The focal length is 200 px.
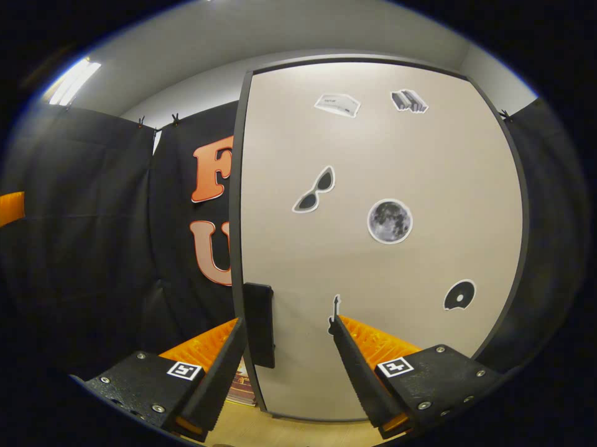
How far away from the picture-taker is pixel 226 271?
829 mm

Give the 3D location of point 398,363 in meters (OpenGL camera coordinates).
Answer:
(0.048, -0.072, -0.061)

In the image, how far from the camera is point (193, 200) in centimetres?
88.9

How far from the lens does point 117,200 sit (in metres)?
0.727

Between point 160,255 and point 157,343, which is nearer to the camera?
point 157,343

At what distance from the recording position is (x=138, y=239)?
0.772m

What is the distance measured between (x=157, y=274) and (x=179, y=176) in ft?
1.985

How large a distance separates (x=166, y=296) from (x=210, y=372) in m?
0.984

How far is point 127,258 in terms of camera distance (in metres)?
0.679

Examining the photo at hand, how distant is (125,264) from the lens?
0.657 meters

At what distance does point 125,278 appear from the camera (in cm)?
62.6

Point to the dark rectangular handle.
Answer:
(260, 324)

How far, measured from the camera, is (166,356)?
0.214ft

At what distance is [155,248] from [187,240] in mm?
194

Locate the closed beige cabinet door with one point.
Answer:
[385, 273]

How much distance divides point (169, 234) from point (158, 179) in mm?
385

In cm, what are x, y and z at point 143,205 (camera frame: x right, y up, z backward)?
(-86.9, 12.5, -87.0)
